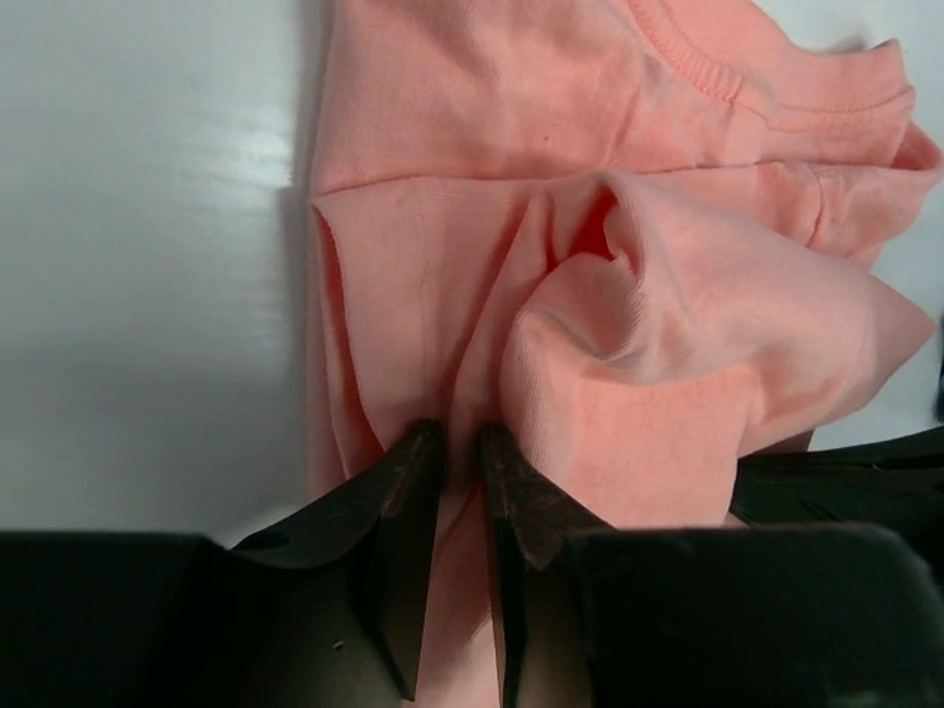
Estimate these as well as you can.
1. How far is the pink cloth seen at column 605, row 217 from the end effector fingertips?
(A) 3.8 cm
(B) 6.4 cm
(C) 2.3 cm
B
